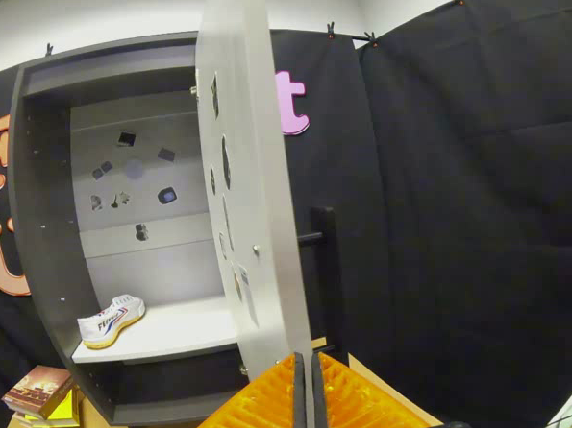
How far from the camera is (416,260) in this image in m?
1.089

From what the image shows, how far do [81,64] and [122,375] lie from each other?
0.766m

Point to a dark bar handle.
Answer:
(327, 272)

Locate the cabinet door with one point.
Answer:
(243, 157)

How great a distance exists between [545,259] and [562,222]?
129 millimetres

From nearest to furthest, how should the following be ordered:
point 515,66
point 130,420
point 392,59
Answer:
point 130,420
point 515,66
point 392,59

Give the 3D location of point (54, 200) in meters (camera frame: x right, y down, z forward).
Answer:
(-0.472, -0.038, 0.514)

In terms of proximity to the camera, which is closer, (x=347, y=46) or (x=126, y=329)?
(x=126, y=329)

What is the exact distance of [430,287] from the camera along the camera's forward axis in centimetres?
103.6

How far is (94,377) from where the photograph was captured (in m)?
0.459

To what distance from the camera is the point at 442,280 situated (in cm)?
97.8

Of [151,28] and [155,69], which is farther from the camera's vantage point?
[151,28]

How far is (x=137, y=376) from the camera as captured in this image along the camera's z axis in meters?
0.597

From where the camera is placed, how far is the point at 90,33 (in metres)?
1.005

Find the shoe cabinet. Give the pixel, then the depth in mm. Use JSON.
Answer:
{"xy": [50, 196], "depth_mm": 495}

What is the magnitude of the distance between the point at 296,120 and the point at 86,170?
2.252 ft

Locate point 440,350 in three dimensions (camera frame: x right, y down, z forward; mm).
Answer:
(585, 598, 990)

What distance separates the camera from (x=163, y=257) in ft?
2.314

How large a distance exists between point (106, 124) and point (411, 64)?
3.238 feet

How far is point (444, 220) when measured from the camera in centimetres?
94.7
